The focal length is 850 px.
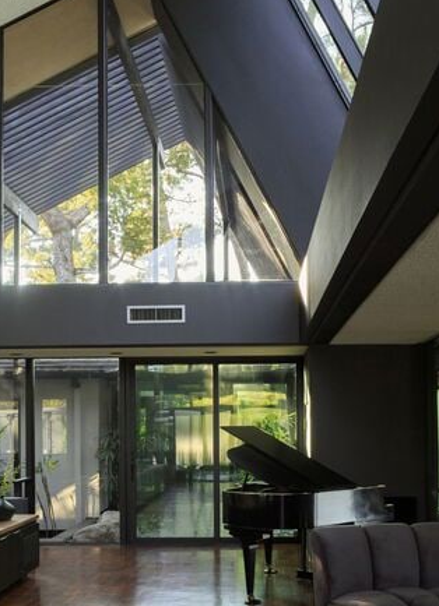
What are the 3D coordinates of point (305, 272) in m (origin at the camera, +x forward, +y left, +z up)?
(8.76, -0.89, 0.31)

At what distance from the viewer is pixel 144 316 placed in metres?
9.72

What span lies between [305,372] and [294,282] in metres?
1.39

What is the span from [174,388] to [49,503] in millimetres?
2291

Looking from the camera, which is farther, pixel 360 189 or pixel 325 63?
pixel 325 63

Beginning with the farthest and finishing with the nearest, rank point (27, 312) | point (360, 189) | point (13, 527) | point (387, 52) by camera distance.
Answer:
1. point (27, 312)
2. point (13, 527)
3. point (360, 189)
4. point (387, 52)

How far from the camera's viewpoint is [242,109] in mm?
10081

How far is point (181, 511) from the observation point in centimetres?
1097

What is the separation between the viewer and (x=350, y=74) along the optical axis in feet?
28.0

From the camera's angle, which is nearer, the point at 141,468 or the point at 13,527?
the point at 13,527

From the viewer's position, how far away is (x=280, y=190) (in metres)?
9.82

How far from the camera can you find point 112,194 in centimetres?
1024

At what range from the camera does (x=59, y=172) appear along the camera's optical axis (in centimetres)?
1023

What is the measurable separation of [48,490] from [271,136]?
548cm

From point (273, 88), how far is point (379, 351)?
10.8 ft

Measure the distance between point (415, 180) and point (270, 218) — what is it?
687cm

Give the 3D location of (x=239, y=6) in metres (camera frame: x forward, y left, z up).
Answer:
(10.22, -0.24, 3.48)

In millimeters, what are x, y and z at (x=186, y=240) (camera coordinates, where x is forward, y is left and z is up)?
(10115, 389, 732)

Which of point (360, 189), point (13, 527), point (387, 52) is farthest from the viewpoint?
point (13, 527)

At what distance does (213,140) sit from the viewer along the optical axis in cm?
1031

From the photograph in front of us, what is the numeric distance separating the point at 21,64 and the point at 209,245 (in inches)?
126

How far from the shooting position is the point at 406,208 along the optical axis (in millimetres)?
3492
